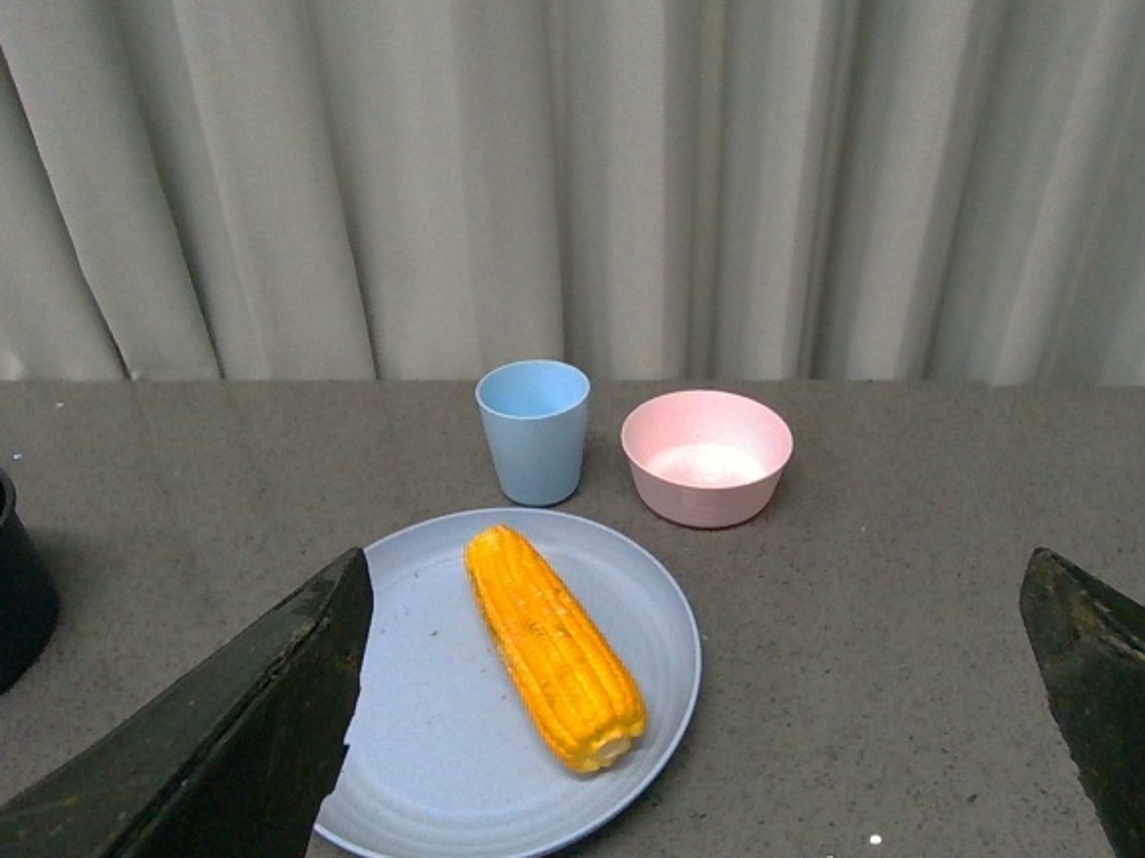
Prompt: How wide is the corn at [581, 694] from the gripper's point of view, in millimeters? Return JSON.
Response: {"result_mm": 48}

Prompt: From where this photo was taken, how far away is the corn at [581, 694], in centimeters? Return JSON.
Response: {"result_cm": 36}

